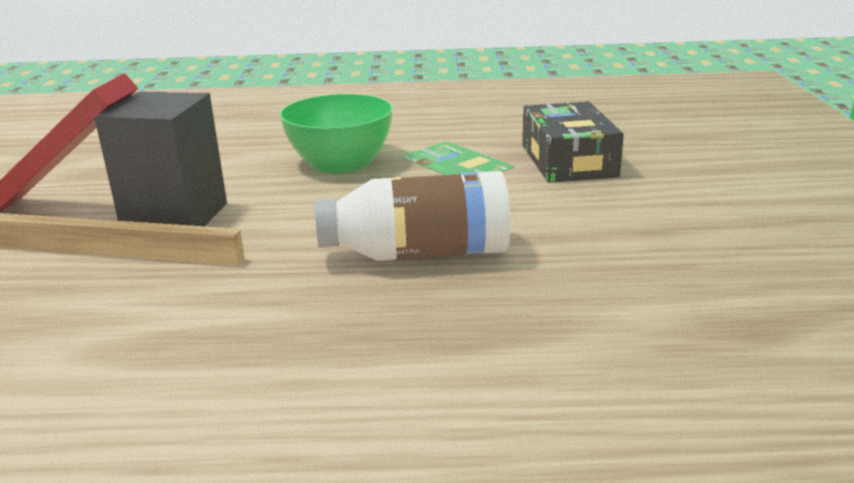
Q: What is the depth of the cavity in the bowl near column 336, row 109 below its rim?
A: approximately 0.044 meters
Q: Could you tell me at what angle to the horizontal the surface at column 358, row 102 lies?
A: approximately 83°
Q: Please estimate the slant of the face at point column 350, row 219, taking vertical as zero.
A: approximately 25°
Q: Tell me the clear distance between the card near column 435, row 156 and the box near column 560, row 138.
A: approximately 0.018 meters
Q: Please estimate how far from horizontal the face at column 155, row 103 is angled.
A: approximately 0°
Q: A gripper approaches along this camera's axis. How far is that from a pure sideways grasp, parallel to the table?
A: approximately 27°
